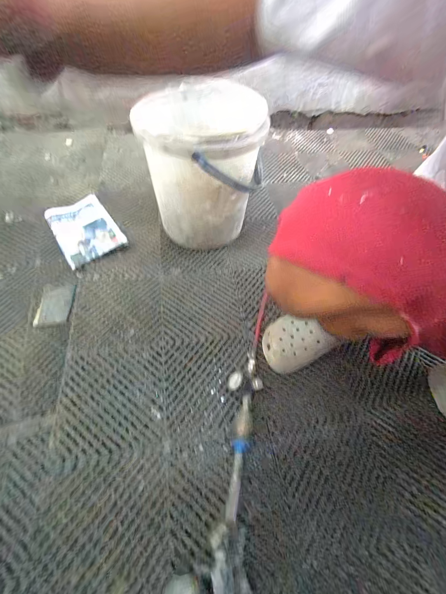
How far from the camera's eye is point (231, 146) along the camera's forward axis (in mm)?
455

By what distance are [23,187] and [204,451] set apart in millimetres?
1065

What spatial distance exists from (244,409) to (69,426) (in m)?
0.333

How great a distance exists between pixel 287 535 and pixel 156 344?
0.428m

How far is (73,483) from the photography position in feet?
1.300

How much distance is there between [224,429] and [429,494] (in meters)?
0.402

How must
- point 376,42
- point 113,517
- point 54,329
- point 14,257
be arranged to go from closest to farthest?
point 376,42
point 113,517
point 54,329
point 14,257

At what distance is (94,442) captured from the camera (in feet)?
1.415

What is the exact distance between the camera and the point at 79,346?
0.518 metres

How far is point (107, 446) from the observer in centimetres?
43.2

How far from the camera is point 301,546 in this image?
0.397 meters

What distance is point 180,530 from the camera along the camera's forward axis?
0.386 m

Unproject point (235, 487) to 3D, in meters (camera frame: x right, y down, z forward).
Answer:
(0.020, 0.298, 0.364)

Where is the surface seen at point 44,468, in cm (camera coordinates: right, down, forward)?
(-30.9, 29.8, 40.4)

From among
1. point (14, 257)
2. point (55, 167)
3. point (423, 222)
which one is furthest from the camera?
point (55, 167)

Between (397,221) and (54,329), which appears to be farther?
(54,329)

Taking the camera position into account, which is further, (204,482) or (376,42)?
(204,482)

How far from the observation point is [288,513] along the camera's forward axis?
416mm

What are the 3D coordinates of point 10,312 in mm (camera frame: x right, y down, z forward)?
(-522, 37, 570)

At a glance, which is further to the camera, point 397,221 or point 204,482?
point 204,482

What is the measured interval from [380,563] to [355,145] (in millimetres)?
1447

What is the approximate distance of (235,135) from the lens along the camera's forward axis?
45.0cm

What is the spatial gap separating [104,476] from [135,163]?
99.0 centimetres
